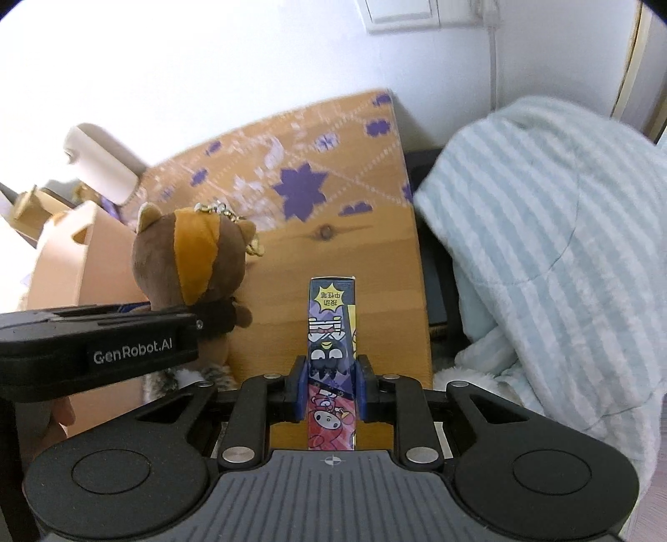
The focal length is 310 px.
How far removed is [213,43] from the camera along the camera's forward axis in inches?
10.32

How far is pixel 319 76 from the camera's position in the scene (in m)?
0.33

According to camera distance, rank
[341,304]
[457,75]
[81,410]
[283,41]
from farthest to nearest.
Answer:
1. [457,75]
2. [283,41]
3. [81,410]
4. [341,304]

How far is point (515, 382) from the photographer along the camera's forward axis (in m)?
0.24

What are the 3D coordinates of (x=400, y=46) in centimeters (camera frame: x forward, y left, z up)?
(28.9, -8.3, 29.7)

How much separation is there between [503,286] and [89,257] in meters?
0.38

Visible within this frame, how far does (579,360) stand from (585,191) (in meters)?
0.14

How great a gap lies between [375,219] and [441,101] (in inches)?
9.70

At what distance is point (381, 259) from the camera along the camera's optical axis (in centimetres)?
27.3

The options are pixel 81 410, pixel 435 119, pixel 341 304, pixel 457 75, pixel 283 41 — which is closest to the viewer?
pixel 341 304

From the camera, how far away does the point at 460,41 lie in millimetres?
273

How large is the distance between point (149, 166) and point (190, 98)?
6.33 inches

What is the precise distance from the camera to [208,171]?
0.39m

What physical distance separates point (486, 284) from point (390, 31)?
307 mm

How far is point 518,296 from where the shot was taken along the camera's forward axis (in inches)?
8.81

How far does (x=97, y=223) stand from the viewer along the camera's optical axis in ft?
0.84

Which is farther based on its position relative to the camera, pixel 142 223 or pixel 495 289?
pixel 495 289

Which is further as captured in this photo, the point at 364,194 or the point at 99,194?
the point at 99,194

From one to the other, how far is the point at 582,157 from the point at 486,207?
0.12 m

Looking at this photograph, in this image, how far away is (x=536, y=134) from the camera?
0.24 m

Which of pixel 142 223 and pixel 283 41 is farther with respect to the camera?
pixel 283 41

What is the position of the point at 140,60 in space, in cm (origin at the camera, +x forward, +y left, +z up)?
(25.1, 24.2, 28.6)

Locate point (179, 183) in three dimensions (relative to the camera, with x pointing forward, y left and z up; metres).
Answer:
(0.400, 0.227, 0.156)
